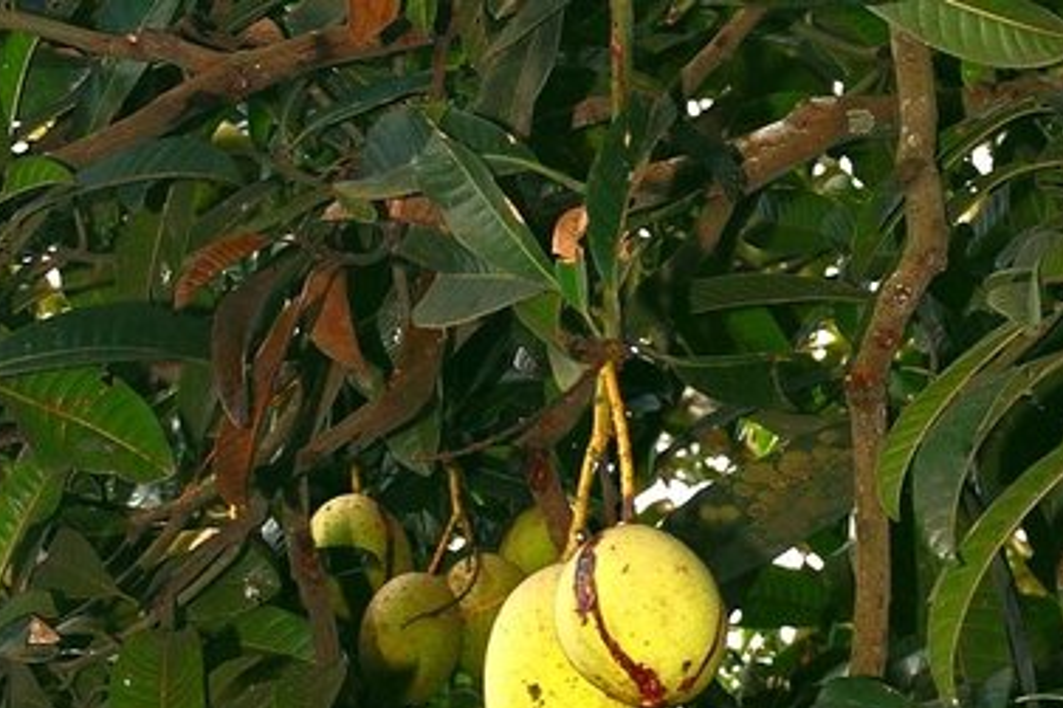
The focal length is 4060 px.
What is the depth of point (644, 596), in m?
1.62
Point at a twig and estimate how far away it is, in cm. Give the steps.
Location: (886, 348)
Endpoints: (858, 669), (920, 43)
Size in the image = sqrt((920 - 858)**2 + (669 - 43)**2) = 629 px
Physical size ~ 26.5 cm
Depth = focal length * physical size / size in the image = 4060 * 26.5 / 629 = 171.0 cm
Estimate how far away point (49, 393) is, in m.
1.98
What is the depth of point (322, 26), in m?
2.02
